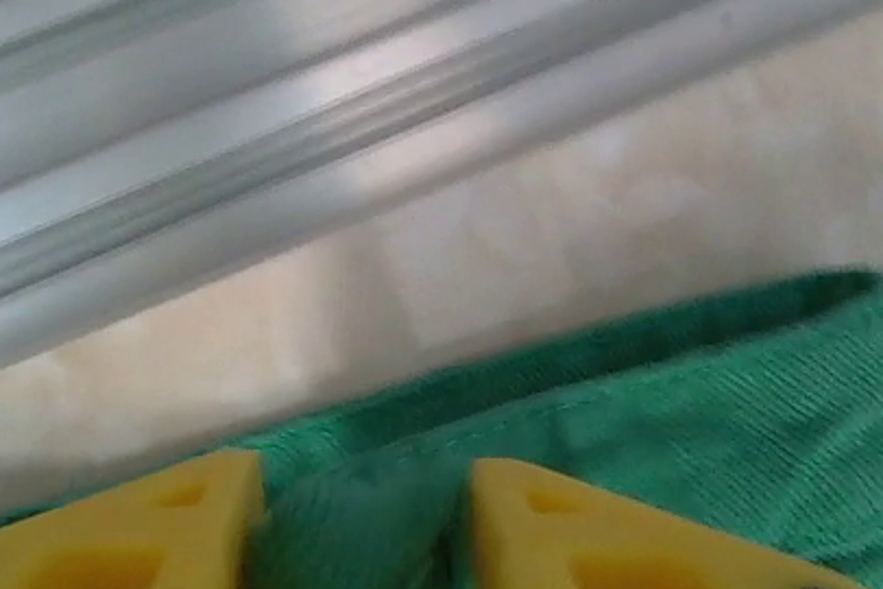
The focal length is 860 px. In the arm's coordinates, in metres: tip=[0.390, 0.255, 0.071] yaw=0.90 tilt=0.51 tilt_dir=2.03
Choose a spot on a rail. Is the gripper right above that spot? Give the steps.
Rail: at (336, 112)
Spot straight below the gripper: (370, 497)
Error right in the image ≈ 0.009 m (as if seen from straight overhead; perspective puts the point's pixel left of the landing spot)
Error up in the image ≈ 0.048 m
Image right, in the arm's axes = (cos(yaw), sin(yaw)) = (cos(0.90), sin(0.90)) = (0.622, 0.783)
Image up, in the arm's axes = (-sin(yaw), cos(yaw)) = (-0.783, 0.622)
Move = error right · image right + error up · image up = 0.009 · (0.622, 0.783) + 0.048 · (-0.783, 0.622) = (-0.032, 0.037) m
Target = tip + move = (0.390, 0.255) + (-0.032, 0.037) = (0.358, 0.292) m
Distance to move = √((-0.032)² + 0.037²) = 0.049 m
Lined up (within 0.02 m)? 0.049 ≥ 0.02, so no
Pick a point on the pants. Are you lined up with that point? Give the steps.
Pants: at (705, 463)
Spot straight below the gripper: (370, 497)
Error right in the image ≈ 0.060 m
Error up in the image ≈ -0.008 m (as if seen from straight overhead; perspective puts the point's pixel above the landing spot)
Image right, in the arm's axes = (cos(yaw), sin(yaw)) = (cos(0.90), sin(0.90)) = (0.622, 0.783)
Image up, in the arm's axes = (-sin(yaw), cos(yaw)) = (-0.783, 0.622)
Move = error right · image right + error up · image up = 0.060 · (0.622, 0.783) + (-0.008) · (-0.783, 0.622) = (0.044, 0.042) m
Target = tip + move = (0.390, 0.255) + (0.044, 0.042) = (0.434, 0.297) m
Distance to move = √(0.044² + 0.042²) = 0.061 m
Lined up (within 0.02 m)? 0.061 ≥ 0.02, so no
